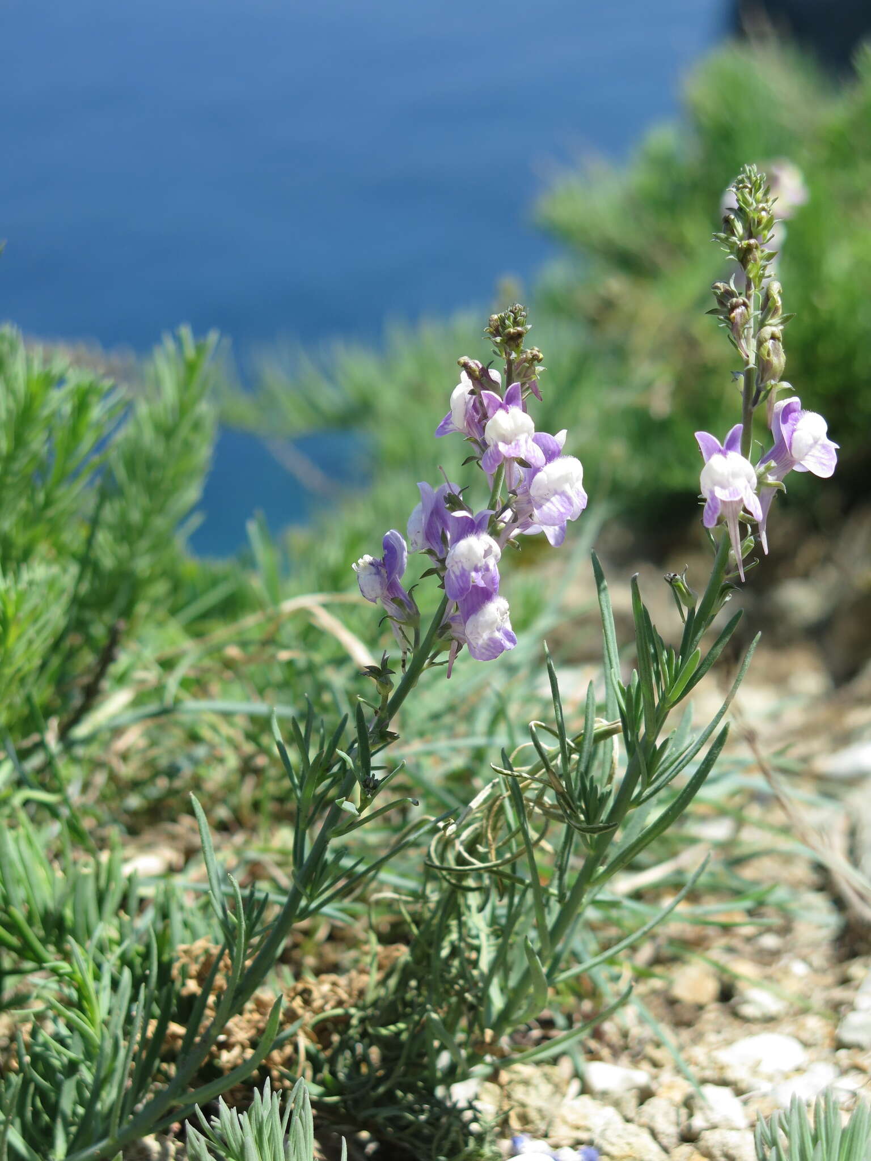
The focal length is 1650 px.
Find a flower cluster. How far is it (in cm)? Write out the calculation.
Position in the image: (759, 360)
Edges: (741, 576), (759, 172)
Apparent span = sqrt((759 - 741)^2 + (576 - 172)^2) = 404 px
True span: about 6.1 cm
Depth = focal length * true span / apparent span = 1650 * 6.1 / 404 = 24.9 cm
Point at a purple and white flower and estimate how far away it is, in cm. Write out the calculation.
Position in the image: (728, 486)
Edges: (714, 436), (742, 579)
Apparent span = sqrt((742 - 714)^2 + (579 - 436)^2) = 146 px
True span: about 2.1 cm
Depth = focal length * true span / apparent span = 1650 * 2.1 / 146 = 23.7 cm
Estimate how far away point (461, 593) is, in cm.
24.3
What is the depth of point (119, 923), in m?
0.316
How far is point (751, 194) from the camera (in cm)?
25.0
